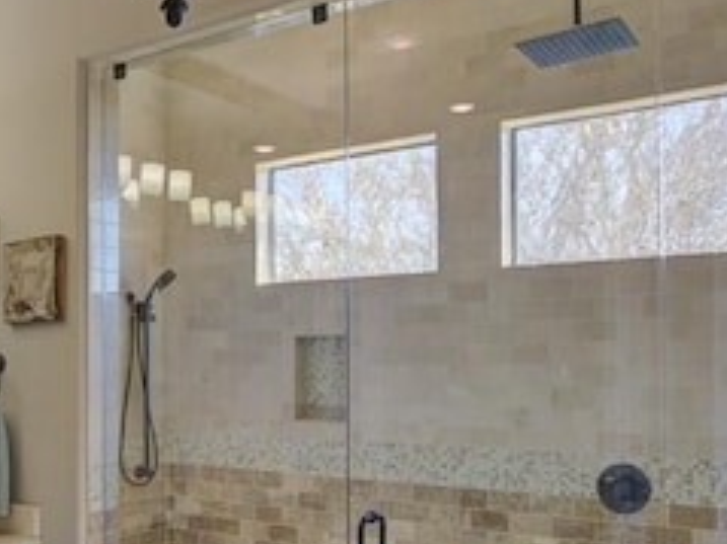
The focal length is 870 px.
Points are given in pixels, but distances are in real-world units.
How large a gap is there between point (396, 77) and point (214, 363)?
1.43 meters

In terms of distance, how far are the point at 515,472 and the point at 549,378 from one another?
38 cm

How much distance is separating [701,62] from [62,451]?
97.6 inches

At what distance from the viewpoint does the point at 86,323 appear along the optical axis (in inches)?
112

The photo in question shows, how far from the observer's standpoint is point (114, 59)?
2.92 meters

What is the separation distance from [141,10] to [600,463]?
7.15ft

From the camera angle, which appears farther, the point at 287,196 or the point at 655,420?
the point at 287,196

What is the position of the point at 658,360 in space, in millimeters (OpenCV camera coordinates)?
(971, 313, 3075)

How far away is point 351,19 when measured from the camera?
3.21 metres

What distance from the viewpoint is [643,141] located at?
334 centimetres

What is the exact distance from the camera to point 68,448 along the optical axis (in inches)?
110

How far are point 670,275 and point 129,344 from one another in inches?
77.7

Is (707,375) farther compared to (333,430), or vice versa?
(333,430)

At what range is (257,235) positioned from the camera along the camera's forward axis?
12.9ft

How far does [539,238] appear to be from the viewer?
3.46 meters

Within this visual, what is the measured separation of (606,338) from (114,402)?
176 centimetres

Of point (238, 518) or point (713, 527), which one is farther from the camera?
point (238, 518)

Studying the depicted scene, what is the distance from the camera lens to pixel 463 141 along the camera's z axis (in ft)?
11.9

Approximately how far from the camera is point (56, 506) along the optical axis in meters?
2.80

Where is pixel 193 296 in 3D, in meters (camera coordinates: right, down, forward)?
(-0.77, 0.12, 3.82)

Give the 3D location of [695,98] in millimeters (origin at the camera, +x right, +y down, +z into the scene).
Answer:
(1085, -560, 3178)
